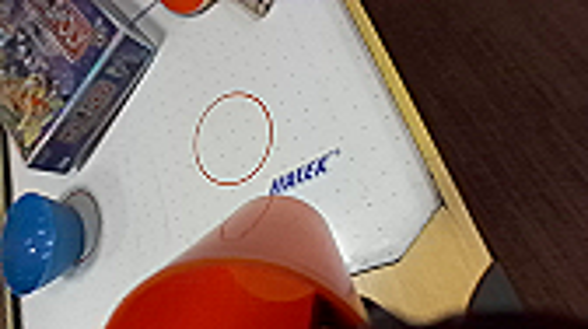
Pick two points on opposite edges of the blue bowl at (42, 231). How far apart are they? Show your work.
Actual size ≈ 14.1 cm
Edge pixels: (42, 197), (42, 285)
Size in the image = 285 − 197 = 88 px
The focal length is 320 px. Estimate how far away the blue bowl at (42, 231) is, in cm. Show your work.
Depth = focal length × actual size / size in the image = 320 × 14.1 / 88 = 51.3 cm
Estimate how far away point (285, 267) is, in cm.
8.0
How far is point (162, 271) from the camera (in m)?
0.085
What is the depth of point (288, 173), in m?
0.365
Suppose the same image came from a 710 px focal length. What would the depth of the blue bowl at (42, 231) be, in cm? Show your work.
Depth = focal length × actual size / size in the image = 710 × 14.1 / 88 = 113.8 cm
